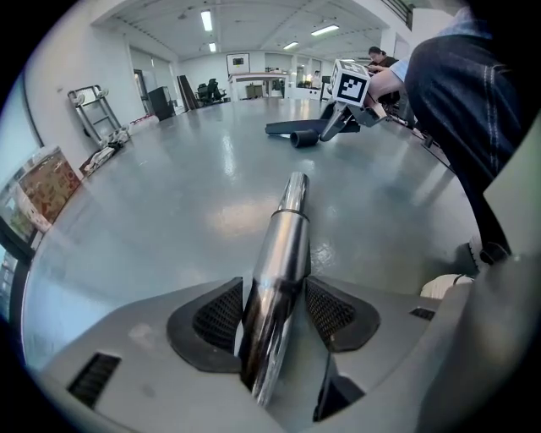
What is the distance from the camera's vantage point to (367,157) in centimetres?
27.8

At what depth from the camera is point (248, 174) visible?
225 millimetres

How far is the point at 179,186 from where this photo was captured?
0.695 ft

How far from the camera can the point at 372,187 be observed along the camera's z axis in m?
0.205

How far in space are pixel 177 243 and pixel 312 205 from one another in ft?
0.620

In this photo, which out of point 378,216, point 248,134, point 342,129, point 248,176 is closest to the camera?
point 378,216

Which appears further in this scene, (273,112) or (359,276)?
(273,112)

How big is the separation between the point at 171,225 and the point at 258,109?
2.989 feet

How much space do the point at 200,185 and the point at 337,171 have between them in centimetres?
26.1

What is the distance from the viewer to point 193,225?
0.157 metres

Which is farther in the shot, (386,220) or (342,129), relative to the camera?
(342,129)

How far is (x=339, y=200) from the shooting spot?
0.185m

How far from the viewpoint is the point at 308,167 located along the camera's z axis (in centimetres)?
23.7

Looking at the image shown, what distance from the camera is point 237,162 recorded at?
0.253m

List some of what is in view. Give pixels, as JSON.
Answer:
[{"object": "wand", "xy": [283, 246]}, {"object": "trolley", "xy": [89, 106]}]

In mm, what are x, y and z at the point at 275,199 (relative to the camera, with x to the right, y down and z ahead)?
(4, -25, 185)

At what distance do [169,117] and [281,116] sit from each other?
3.490 meters

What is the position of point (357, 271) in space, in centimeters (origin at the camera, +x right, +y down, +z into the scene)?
(9.3, 6.0, 12.0)
